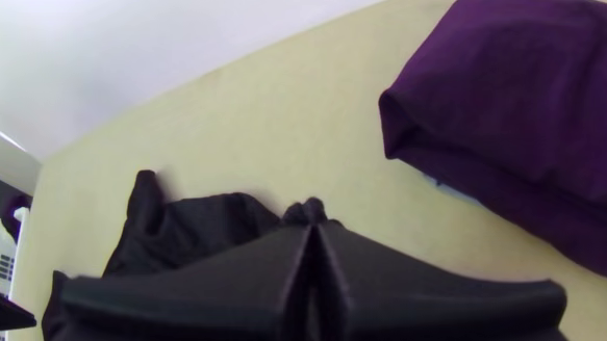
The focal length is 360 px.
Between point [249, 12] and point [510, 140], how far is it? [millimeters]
approx. 453 millimeters

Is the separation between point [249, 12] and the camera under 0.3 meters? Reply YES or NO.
NO

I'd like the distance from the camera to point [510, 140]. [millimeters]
approx. 192 millimeters

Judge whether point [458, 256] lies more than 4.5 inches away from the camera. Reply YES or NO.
YES

